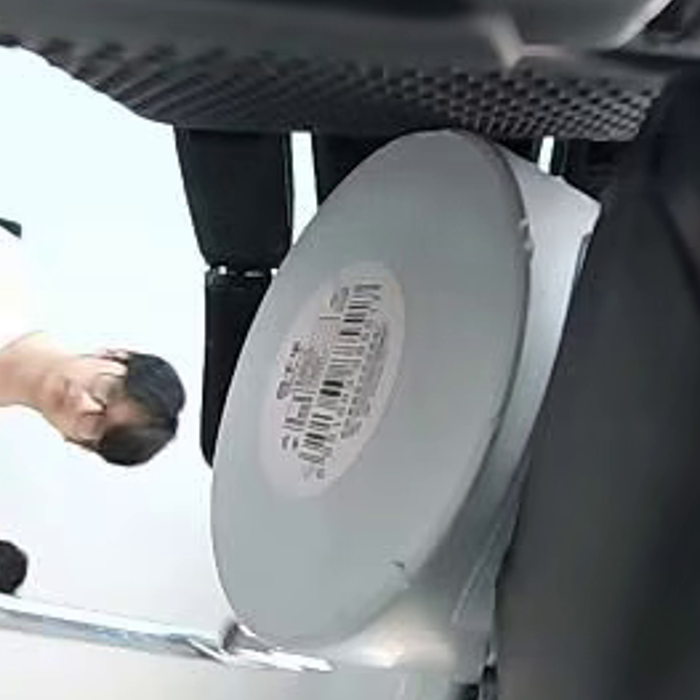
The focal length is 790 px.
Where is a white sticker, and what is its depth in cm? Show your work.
Pixel: (336, 365)
Opposite edges: (294, 493), (371, 263)
Size in pixels = sqrt((371 - 294)^2 + (493 - 263)^2) = 243 px
True size: about 2.7 cm
Depth = focal length * true size / size in pixels = 790 * 2.7 / 243 = 8.8 cm
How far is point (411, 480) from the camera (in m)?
0.073
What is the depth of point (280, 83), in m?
0.079
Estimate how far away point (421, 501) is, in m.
0.071
